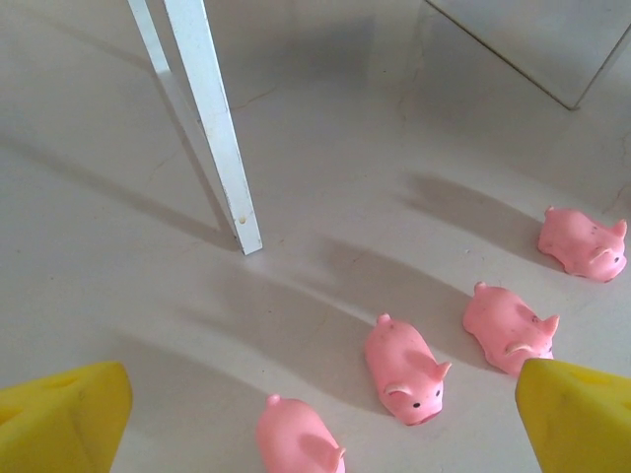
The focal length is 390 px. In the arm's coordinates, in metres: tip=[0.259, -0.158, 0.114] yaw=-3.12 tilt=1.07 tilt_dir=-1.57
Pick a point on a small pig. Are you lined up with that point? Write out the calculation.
Small pig: pixel (408, 376)
Where the gripper would land if lowered vertically: (316, 433)
Offset right in the picture ≈ 0.040 m
Offset up in the picture ≈ 0.021 m
Picture right, in the arm's axes = (cos(yaw), sin(yaw)) = (cos(-3.12), sin(-3.12)) = (-1.000, -0.022)
Picture up, in the arm's axes = (-sin(yaw), cos(yaw)) = (0.022, -1.000)
Move = offset right × picture right + offset up × picture up = 0.040 × (-1.000, -0.022) + 0.021 × (0.022, -1.000) = (-0.040, -0.022) m
New position = tip + move = (0.259, -0.158) + (-0.040, -0.022) = (0.219, -0.180) m
Distance to move = √((-0.040)² + (-0.022)²) = 0.046 m
Lined up (within 0.02 m)? 0.046 ≥ 0.02, so no
